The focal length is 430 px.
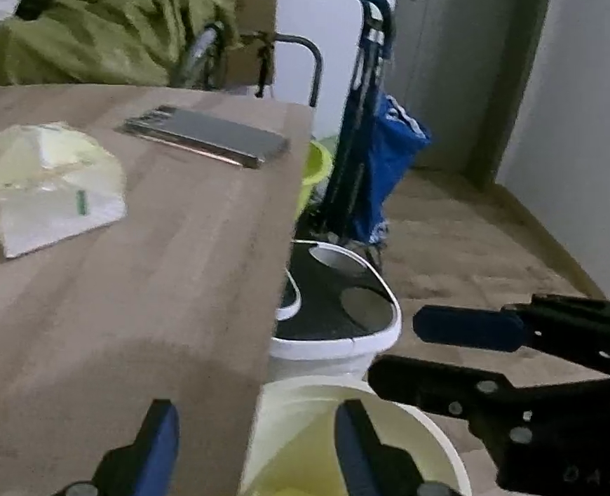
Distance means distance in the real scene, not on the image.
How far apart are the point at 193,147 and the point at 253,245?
160mm

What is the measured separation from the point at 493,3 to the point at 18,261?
107.02 inches

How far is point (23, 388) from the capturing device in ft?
0.548

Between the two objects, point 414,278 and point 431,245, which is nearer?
point 414,278

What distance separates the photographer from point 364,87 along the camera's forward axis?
119.2 cm

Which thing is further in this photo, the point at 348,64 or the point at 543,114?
the point at 543,114

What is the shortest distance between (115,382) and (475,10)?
104.62 inches

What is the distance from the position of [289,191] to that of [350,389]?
0.185m

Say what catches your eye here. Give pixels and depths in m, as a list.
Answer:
- table (62, 313): 0.211 m
- bin (442, 457): 0.331 m
- pale paper bag (49, 185): 0.235 m

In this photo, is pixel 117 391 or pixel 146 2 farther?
pixel 146 2

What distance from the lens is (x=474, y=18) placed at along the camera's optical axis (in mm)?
2135

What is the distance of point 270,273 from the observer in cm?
27.1

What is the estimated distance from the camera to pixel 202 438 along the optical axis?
6.75 inches

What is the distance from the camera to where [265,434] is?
37.8cm

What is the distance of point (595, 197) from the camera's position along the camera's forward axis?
1817 millimetres

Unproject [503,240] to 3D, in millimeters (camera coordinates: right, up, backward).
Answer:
(1018, 58, -2040)

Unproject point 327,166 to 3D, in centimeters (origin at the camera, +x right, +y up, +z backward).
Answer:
(6.1, 21.8, -114.2)

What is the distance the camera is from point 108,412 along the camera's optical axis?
17.0cm
